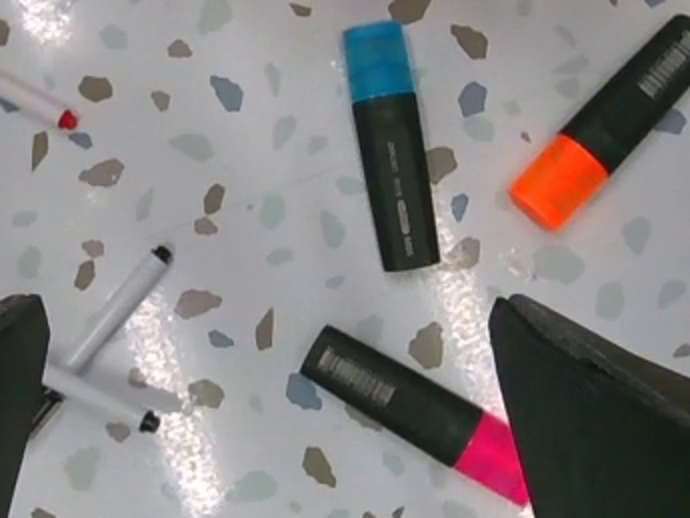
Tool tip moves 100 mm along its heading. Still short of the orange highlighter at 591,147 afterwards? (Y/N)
Y
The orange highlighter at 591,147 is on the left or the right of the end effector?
Right, no doubt.
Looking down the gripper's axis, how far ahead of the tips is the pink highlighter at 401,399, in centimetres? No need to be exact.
7 cm along the approach axis.
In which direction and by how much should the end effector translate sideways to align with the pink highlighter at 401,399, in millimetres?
About 54 mm to the right.
